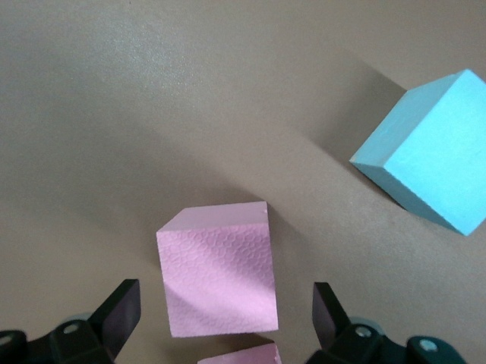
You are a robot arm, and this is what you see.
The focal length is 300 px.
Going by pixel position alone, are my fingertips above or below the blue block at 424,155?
below
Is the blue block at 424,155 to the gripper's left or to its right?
right
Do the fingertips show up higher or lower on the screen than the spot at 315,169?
lower
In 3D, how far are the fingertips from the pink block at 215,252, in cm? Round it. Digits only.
3
